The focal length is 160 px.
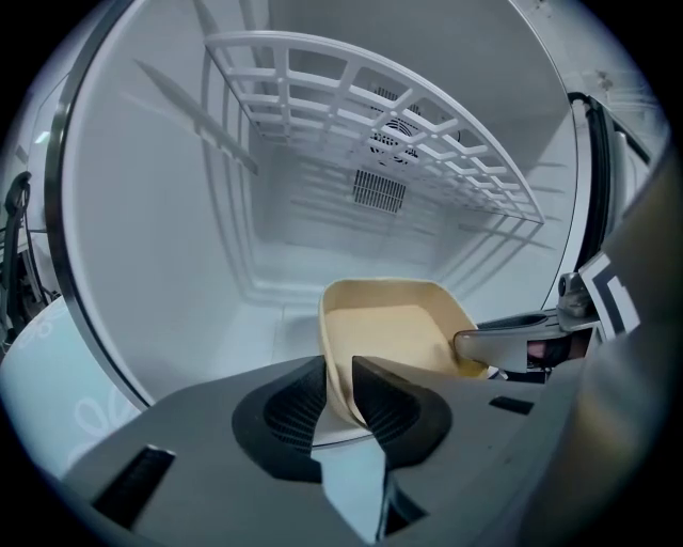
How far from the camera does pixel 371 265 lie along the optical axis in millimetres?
280

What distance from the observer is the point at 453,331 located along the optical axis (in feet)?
0.505

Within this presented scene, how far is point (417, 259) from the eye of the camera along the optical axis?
298mm

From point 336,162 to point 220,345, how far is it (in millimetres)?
254

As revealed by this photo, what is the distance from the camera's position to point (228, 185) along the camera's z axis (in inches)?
4.07

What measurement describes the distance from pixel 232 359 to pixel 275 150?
0.244 m

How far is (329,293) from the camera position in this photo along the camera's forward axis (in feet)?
0.445

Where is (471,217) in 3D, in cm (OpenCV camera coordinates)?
(23.8, -10.4, 24.2)

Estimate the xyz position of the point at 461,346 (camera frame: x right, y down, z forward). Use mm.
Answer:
(130, 79, 143)

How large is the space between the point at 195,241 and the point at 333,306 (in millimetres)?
115

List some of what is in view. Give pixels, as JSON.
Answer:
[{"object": "white mini fridge", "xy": [160, 215]}]

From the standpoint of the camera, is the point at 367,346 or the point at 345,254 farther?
the point at 345,254

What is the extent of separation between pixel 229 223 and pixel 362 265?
205 mm

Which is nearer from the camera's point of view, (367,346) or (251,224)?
(367,346)

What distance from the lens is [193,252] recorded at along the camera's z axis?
0.075 m

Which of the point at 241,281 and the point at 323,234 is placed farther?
the point at 323,234

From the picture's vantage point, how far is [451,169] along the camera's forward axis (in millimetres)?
126

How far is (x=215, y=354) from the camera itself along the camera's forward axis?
0.347 ft
